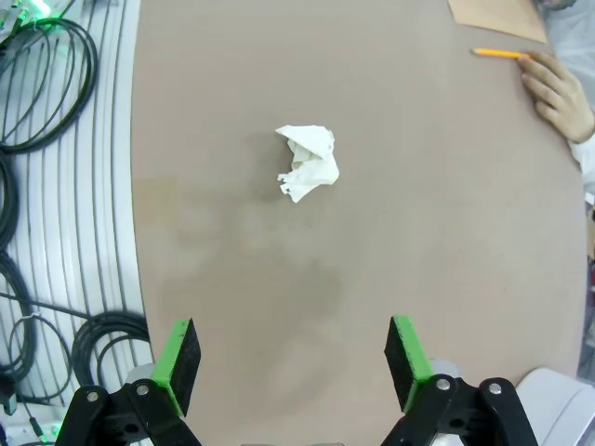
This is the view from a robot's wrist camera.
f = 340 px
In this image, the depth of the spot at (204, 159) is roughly 288 millimeters.
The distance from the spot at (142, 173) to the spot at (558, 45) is 672 millimeters.
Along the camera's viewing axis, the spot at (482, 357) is 343 millimeters out.
